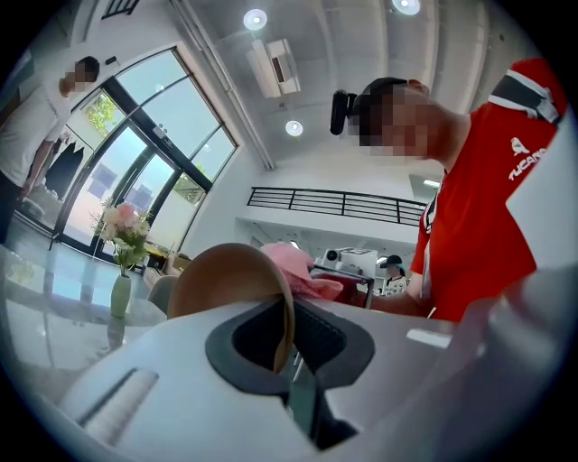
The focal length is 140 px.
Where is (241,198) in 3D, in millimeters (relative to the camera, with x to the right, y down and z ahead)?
(-1368, -955, 4194)

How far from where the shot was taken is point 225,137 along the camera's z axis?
347.2cm

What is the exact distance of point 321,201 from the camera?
3715 mm

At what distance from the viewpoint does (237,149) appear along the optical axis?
3.81m

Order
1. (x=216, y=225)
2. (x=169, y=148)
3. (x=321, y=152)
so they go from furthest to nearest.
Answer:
(x=321, y=152)
(x=216, y=225)
(x=169, y=148)

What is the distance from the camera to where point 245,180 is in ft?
13.69

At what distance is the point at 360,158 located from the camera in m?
3.92

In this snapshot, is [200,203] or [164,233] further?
[200,203]

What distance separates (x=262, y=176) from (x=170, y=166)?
3.06 meters

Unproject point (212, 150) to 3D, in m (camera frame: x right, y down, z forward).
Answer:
(-1.963, -2.133, 3.191)

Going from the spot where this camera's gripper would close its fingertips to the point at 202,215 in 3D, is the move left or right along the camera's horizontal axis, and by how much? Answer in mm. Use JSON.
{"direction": "left", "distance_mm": 1998}

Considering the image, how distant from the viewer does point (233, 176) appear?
3.70 metres

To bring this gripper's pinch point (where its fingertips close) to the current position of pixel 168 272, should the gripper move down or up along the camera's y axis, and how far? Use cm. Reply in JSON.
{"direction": "down", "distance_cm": 82.9}

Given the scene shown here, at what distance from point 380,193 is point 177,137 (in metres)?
5.26

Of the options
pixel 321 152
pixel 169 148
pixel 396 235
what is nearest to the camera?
pixel 169 148

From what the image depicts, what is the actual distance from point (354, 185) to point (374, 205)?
82.5cm

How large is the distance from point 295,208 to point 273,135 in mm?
3170

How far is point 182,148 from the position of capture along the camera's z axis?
7.950 feet

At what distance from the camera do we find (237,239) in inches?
169.96

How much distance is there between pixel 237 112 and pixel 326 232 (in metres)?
4.18

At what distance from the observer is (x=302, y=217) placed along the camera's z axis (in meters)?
3.58

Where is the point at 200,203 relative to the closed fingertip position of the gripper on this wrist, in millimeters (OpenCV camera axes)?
(-2148, -681, 3049)

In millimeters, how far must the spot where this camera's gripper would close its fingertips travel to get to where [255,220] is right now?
3997

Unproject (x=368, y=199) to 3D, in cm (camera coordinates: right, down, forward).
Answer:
(227.9, -76.7, 334.6)

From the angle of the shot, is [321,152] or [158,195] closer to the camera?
[158,195]

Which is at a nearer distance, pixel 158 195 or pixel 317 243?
pixel 158 195

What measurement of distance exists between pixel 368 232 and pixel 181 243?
4.47m
